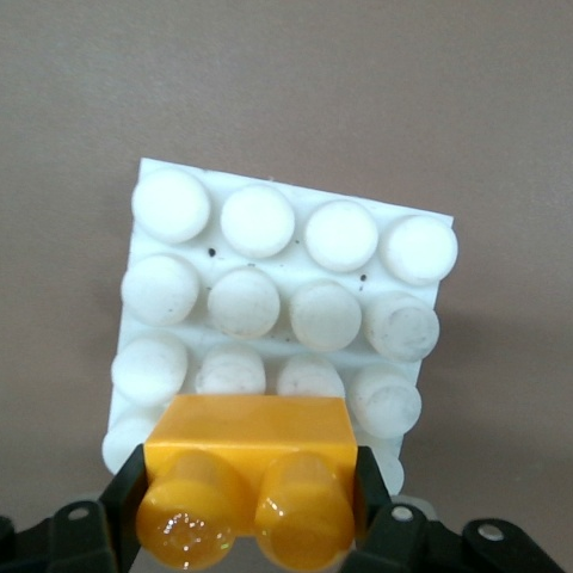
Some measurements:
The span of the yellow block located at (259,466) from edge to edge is 0.058 meters.
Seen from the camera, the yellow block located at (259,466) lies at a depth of 0.134 meters.
